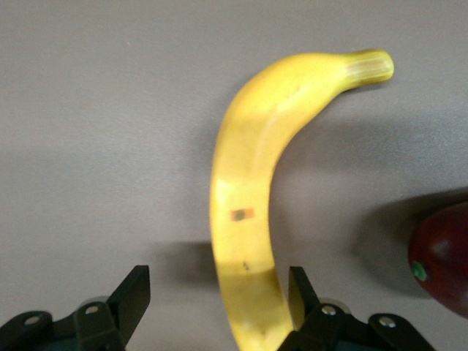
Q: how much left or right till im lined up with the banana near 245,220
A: Something like 1.5 centimeters right.
